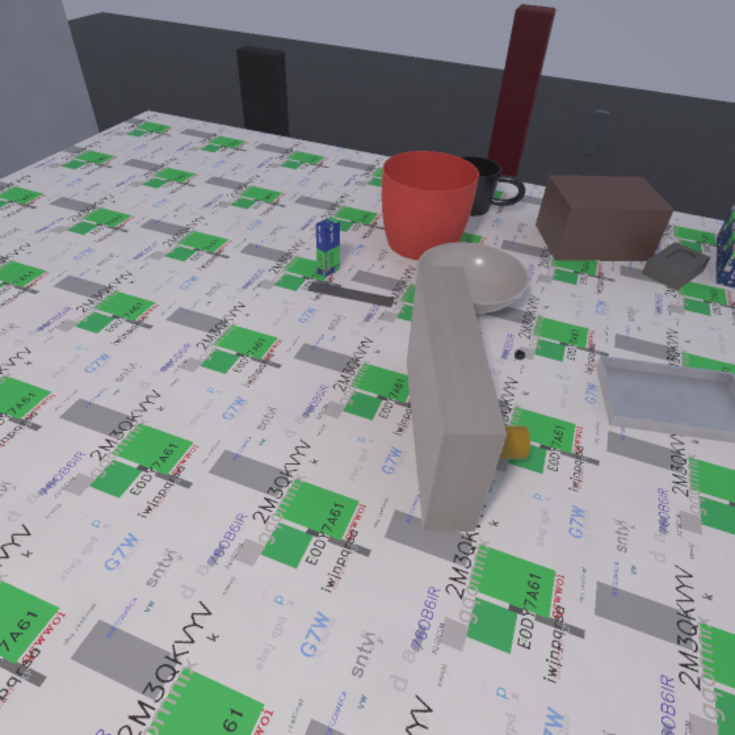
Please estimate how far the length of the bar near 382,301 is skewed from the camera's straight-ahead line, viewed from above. 76 degrees
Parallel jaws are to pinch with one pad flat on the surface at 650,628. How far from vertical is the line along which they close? 0 degrees
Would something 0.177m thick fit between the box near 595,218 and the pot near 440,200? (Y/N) N
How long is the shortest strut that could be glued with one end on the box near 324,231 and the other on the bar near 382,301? 0.017m
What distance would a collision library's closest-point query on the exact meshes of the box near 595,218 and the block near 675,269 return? 0.007m
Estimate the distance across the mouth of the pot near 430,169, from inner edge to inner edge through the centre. 0.113m
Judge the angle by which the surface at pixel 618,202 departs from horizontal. 2 degrees
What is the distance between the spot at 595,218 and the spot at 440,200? 0.200m
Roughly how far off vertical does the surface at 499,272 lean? 42 degrees
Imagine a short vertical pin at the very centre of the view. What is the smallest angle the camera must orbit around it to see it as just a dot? 47 degrees
